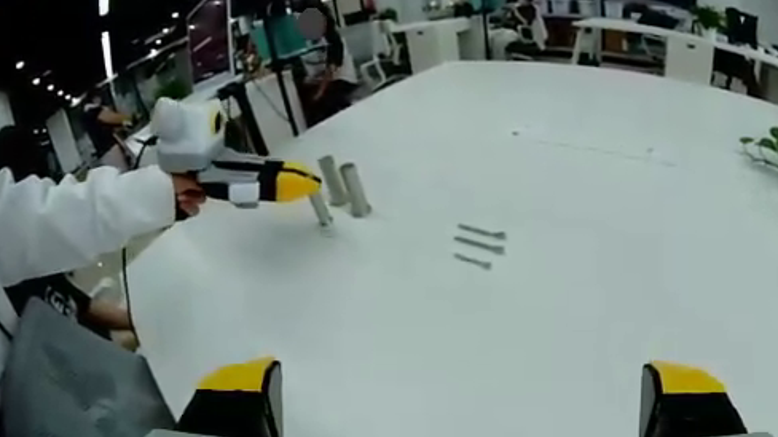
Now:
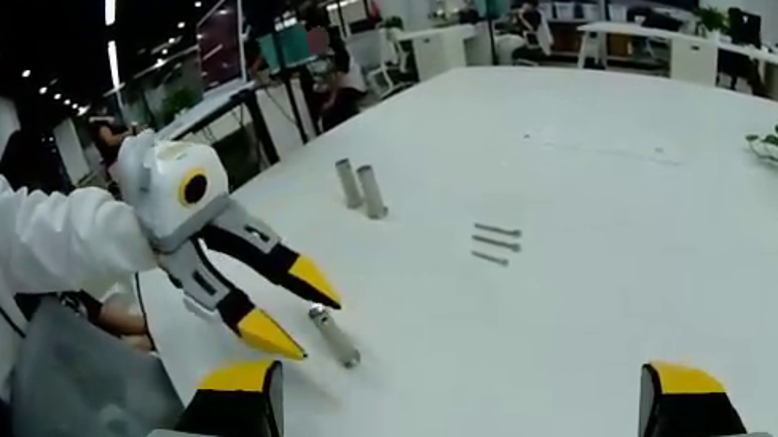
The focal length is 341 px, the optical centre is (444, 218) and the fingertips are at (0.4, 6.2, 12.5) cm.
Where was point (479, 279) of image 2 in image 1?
[463, 282]
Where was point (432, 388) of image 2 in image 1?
[415, 394]
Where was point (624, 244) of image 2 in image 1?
[613, 247]
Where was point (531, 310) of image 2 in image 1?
[515, 315]
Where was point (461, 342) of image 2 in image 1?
[443, 347]
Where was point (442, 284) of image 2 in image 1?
[424, 287]
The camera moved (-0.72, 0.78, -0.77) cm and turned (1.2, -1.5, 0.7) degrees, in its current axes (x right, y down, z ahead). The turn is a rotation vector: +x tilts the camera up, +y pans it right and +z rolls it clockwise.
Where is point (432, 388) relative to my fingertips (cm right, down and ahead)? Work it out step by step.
In image 1: (415, 394)
Lens distortion: too large to triangulate
Depth ≈ 21.9 cm
Right of the camera ≈ -0.8 cm
Down from the camera ≈ 12.0 cm
Offset = (right, down, depth) - fingertips = (-0.8, 12.0, 21.9) - (0.4, 6.2, 12.5) = (-1.2, 5.8, 9.4) cm
Would the fingertips close on that exact spot? no
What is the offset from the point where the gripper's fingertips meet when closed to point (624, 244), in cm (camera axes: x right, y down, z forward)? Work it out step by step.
In image 1: (613, 247)
Lens distortion: too large to triangulate
Depth ≈ 30.0 cm
Right of the camera ≈ 17.6 cm
Down from the camera ≈ 2.6 cm
Offset = (right, down, depth) - fingertips = (17.6, 2.6, 30.0) - (0.4, 6.2, 12.5) = (17.2, -3.6, 17.5) cm
Would the fingertips close on that exact spot? no
